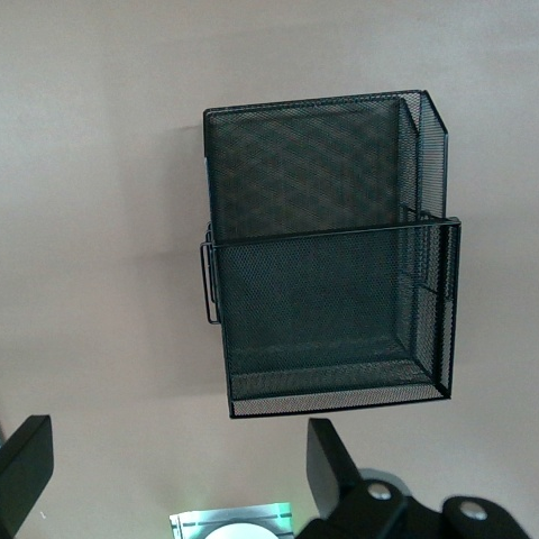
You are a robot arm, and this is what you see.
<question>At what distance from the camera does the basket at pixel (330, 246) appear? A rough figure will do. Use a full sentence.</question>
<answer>The z-distance from the camera to the basket at pixel (330, 246) is 58 centimetres.</answer>
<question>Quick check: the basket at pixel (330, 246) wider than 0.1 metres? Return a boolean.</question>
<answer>True</answer>
